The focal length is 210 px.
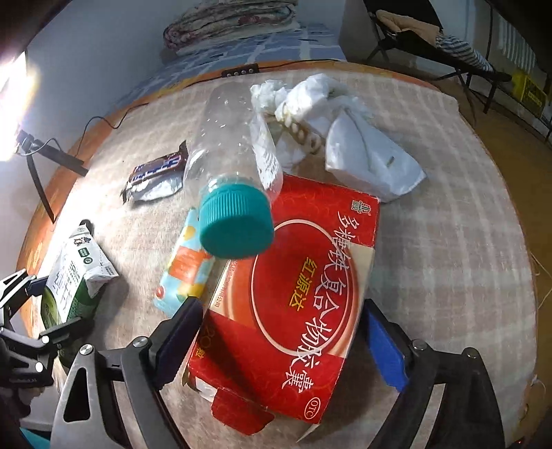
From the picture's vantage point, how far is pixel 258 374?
3.34 inches

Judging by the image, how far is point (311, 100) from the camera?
11.6cm

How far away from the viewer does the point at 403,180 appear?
0.134m

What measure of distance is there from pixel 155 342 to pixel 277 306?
5.8 cm

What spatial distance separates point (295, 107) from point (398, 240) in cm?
11.3

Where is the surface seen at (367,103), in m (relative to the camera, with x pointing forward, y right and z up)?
(0.204, 0.110, 0.168)

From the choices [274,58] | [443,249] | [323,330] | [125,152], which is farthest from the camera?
[274,58]

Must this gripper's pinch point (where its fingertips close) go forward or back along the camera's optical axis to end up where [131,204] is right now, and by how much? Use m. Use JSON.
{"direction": "forward", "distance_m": 0.052}

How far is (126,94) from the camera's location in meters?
0.609

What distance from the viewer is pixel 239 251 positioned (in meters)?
0.080

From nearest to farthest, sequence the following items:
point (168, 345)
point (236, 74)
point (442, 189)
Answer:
point (168, 345) < point (442, 189) < point (236, 74)

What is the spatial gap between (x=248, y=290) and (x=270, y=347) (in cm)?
3.0

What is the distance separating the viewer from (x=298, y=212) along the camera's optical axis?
11.6cm

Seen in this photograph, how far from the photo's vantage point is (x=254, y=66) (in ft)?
0.940

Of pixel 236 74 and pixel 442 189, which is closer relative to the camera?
pixel 442 189

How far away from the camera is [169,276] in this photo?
0.132 metres

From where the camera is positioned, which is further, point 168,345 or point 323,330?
point 323,330

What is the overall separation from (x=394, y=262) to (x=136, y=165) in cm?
28.9

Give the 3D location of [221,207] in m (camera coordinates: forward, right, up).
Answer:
(0.069, -0.019, 0.011)

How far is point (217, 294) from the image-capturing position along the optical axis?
0.106m

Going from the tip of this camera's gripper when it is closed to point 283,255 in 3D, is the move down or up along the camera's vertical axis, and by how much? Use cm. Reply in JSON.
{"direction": "up", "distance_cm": 2.9}

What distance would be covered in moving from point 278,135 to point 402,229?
0.365 feet

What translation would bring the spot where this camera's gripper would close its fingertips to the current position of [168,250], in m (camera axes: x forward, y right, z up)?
(0.019, -0.085, 0.029)

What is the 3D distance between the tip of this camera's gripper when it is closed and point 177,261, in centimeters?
7.4

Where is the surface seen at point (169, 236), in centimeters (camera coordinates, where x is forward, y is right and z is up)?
(15.4, -8.6, 0.3)

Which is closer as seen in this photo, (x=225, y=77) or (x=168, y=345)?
(x=168, y=345)

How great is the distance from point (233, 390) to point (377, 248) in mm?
119
